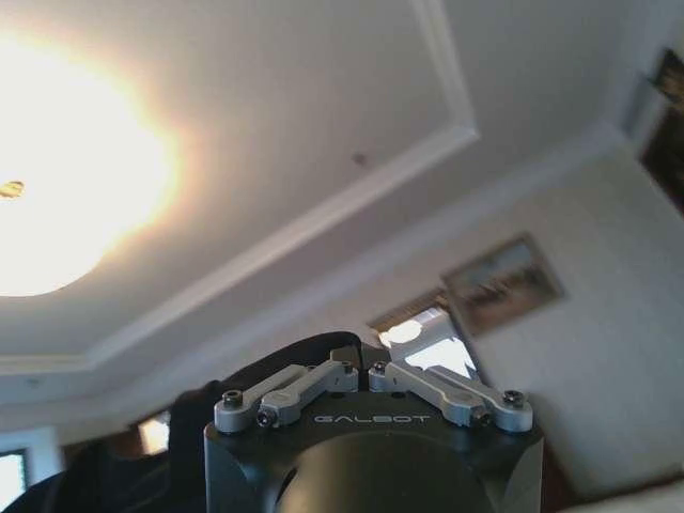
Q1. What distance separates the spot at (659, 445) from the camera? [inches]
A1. 110.9 inches

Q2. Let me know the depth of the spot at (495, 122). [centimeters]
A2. 270.1 centimeters

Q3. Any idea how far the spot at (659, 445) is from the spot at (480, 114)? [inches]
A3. 99.7 inches

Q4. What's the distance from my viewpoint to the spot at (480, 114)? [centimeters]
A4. 256.0 centimeters

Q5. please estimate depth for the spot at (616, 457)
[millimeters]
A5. 2901 millimeters

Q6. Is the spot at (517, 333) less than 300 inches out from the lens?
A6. yes

